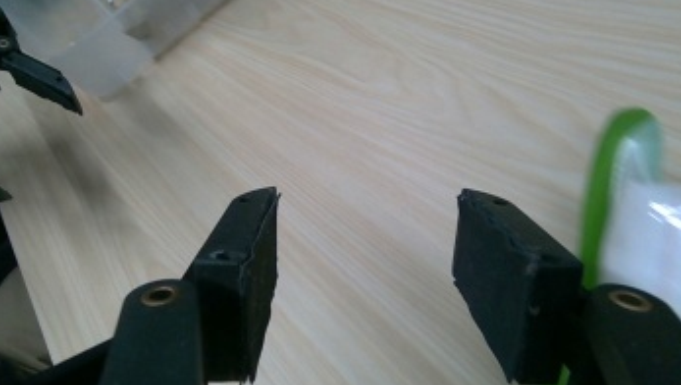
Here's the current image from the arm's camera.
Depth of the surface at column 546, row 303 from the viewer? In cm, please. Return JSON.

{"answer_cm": 7.2}

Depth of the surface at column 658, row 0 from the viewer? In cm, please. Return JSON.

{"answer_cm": 21.3}

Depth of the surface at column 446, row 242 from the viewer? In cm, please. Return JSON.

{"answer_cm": 18.4}

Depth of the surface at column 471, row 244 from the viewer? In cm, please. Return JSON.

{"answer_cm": 9.4}

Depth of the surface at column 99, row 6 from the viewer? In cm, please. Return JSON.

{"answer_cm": 40.2}

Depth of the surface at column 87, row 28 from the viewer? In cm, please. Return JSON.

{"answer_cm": 40.5}

